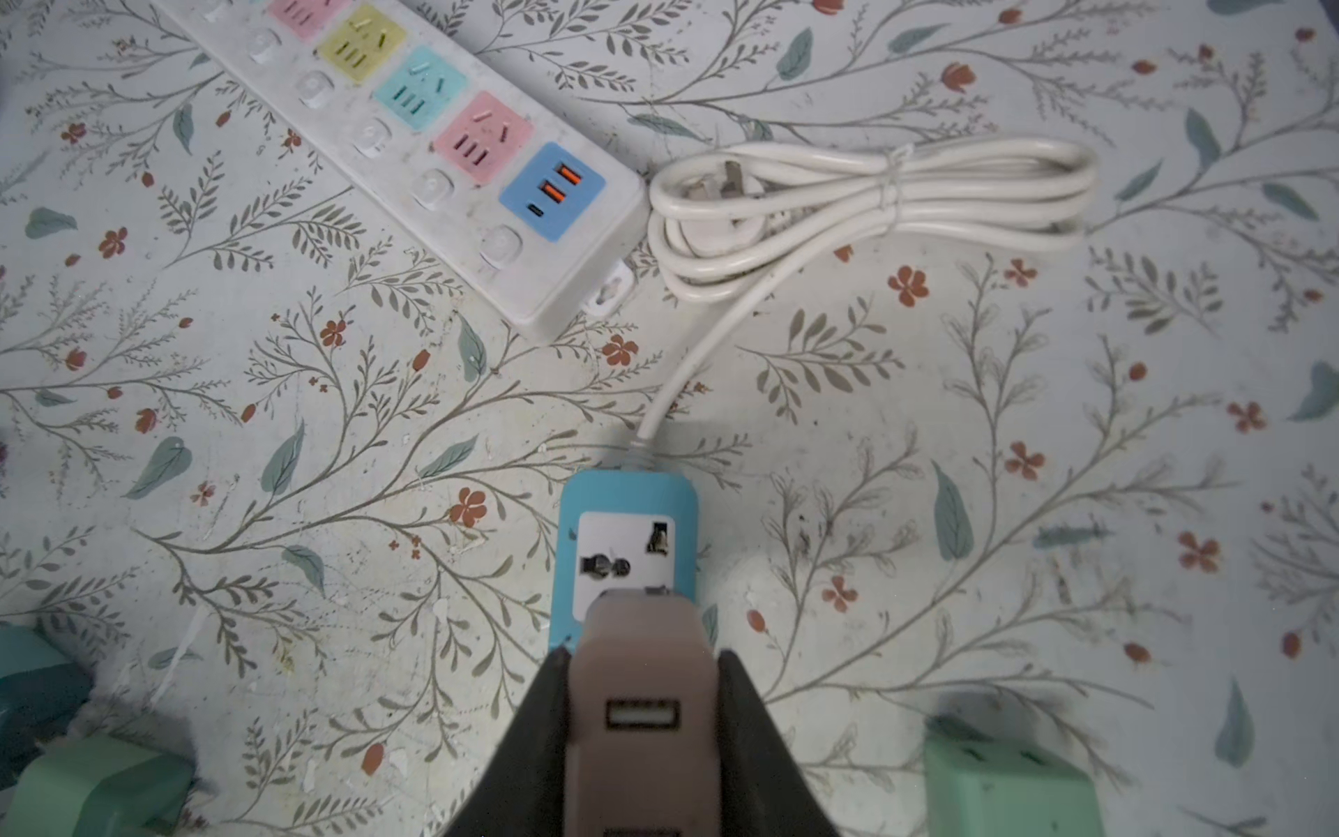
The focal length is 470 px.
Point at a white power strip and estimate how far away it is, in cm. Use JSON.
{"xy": [523, 204], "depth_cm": 19.5}
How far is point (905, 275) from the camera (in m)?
0.204
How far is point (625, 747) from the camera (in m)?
0.077
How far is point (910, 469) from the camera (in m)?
0.186
